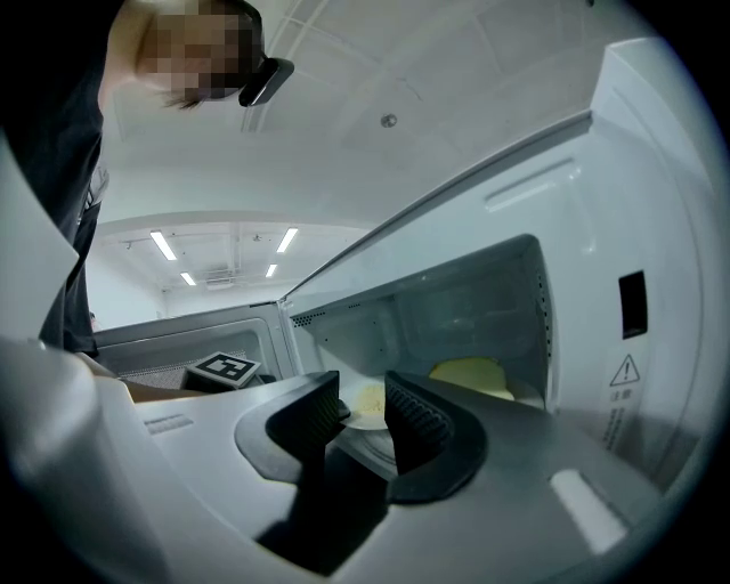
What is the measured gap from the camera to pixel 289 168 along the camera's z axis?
182.2cm

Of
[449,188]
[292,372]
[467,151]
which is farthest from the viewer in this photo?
[467,151]

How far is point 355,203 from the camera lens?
7.806ft

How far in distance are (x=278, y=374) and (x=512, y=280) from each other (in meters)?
0.40

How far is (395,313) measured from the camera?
0.41 m

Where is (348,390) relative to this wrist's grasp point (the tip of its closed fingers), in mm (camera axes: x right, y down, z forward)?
(-15, 131, 182)

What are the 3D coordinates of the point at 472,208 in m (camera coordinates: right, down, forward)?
(0.047, -0.034, 0.061)

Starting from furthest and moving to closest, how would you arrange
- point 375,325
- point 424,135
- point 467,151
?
point 467,151, point 424,135, point 375,325

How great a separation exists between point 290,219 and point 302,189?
414 millimetres

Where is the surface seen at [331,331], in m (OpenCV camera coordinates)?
(-0.052, 0.074, 0.299)

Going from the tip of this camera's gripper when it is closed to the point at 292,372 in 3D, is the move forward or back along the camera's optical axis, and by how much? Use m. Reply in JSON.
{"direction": "forward", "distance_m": 0.133}

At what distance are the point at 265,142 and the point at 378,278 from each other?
104.76 inches

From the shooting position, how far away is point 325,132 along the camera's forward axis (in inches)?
76.32

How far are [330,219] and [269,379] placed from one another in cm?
222.1

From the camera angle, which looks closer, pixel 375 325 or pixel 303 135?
pixel 375 325

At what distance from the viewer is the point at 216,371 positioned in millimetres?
139

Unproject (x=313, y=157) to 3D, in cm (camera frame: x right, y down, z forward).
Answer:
(-66.2, -184.1, 201.5)

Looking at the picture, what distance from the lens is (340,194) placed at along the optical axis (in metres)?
2.24

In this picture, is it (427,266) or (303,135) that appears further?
(303,135)

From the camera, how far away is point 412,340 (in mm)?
394

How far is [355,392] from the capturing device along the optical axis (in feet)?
0.93

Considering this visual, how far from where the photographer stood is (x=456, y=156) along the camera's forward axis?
2605 millimetres

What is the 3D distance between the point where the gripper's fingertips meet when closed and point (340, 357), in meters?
0.21

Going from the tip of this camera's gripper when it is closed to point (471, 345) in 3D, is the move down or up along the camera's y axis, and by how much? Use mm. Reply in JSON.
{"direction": "down", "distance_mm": 55}

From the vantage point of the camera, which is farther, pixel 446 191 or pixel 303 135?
pixel 303 135

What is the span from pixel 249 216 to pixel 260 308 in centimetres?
195.2

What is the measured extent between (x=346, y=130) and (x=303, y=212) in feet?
4.80
